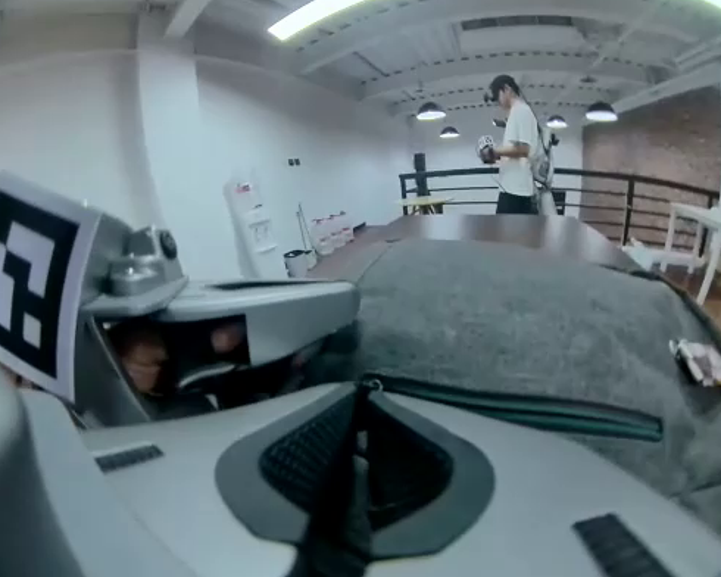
farthest of point [471, 81] and point [412, 130]: point [412, 130]
depth at point [390, 187]: 5.27 m
point [330, 243]–point [471, 81] distance: 5.09 m
range point [192, 222] to point [395, 74]: 4.69 m
depth to point [395, 74]: 3.33 m
point [192, 222] camera depth: 1.77 m
closest between point [330, 243] and point [219, 189]: point [219, 189]
